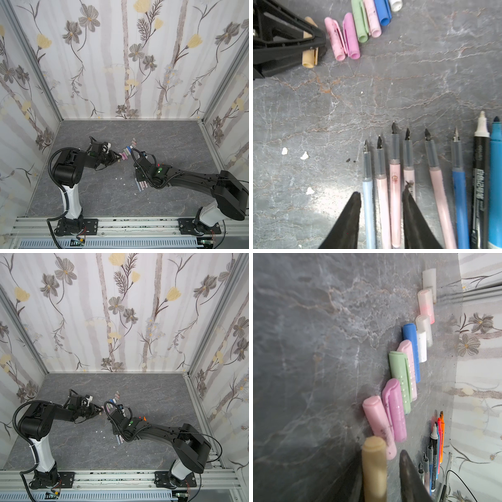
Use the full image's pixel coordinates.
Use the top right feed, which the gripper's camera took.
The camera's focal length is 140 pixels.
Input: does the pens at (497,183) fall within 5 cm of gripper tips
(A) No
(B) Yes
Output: (A) No
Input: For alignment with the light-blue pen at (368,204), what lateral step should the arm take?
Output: 1.2 cm to the left
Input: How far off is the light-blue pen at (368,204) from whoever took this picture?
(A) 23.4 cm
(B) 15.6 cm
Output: (B) 15.6 cm
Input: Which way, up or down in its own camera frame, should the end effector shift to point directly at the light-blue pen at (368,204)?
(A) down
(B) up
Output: (A) down
